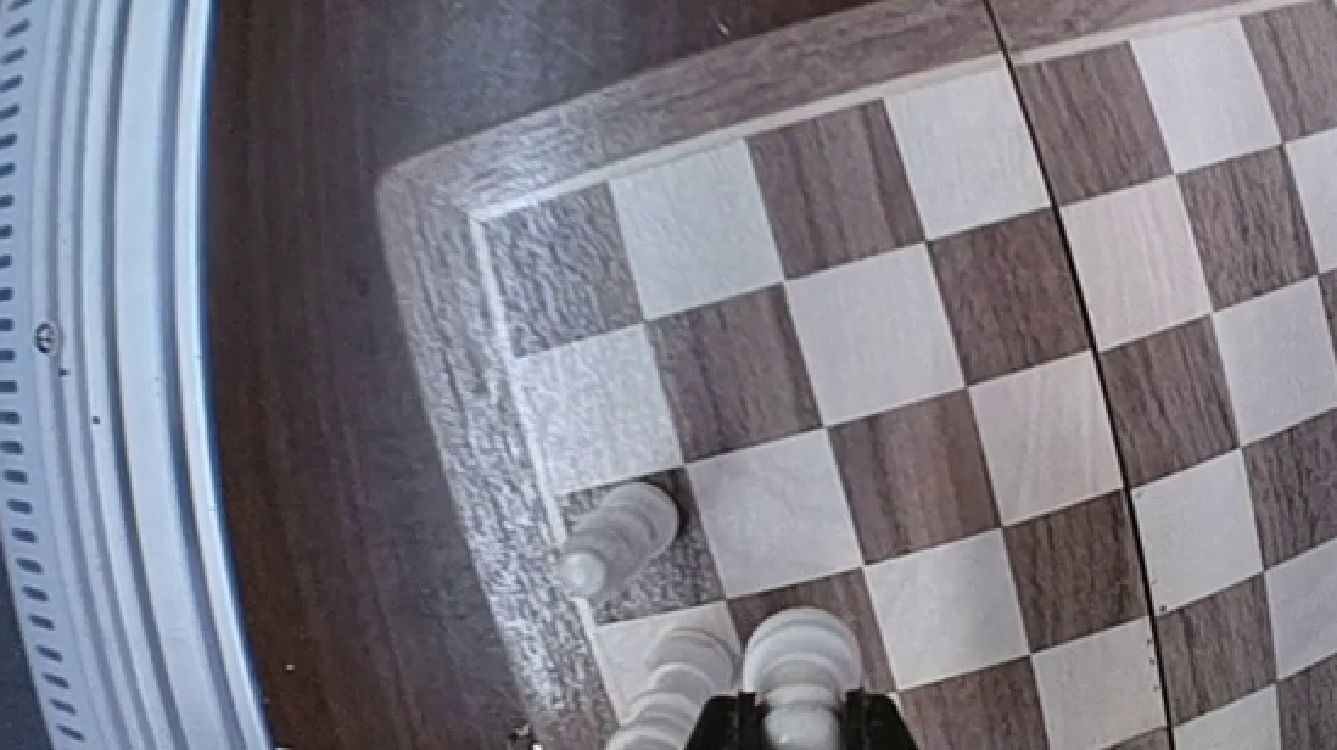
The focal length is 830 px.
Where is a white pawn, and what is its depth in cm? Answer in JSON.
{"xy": [634, 524], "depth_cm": 14.3}
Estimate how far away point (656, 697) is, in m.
0.137
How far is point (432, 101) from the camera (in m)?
0.198
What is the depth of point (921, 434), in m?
0.164
